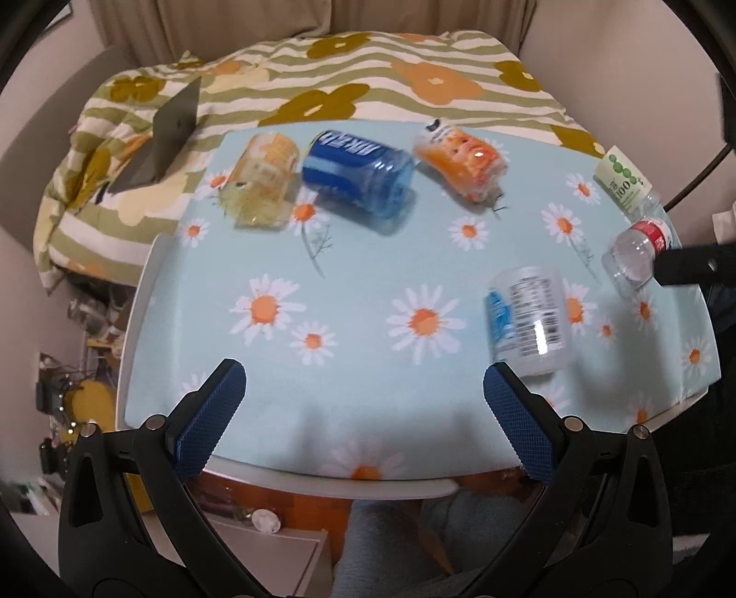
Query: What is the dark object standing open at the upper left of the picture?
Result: It is an open laptop.
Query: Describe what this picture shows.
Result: A black two-fingered gripper reaches over a table with a flowered covering, where several plastic bottles and containers are lying, with a bed behind it.
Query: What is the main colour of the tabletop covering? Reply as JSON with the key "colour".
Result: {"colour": "light blue"}
Query: What distance is the point near <529, 320> from the camera at? Roughly is fine.
Result: Around 16 centimeters.
Query: Who is nearer to the camera, the spot at <534, 134> or the striped flower blanket near <368, 78>?
Result: The spot at <534, 134>.
